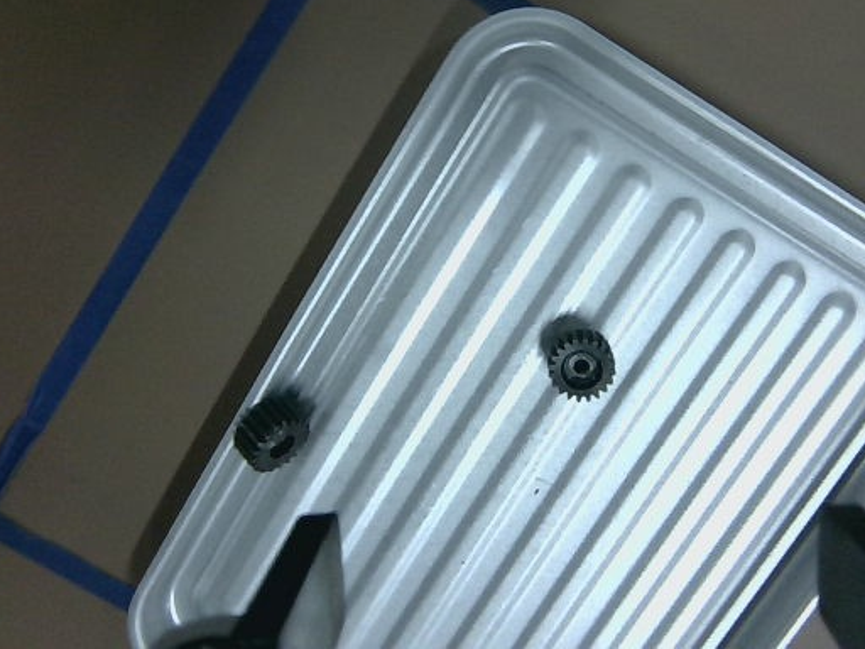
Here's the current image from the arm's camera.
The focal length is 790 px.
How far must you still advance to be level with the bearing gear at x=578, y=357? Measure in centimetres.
9.2 centimetres.
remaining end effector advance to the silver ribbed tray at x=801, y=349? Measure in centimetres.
10.2 centimetres.
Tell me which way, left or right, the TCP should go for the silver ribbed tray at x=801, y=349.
Right.
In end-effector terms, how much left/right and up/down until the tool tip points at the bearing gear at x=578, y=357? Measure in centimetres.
Right by 0.8 centimetres, then up by 1.1 centimetres.
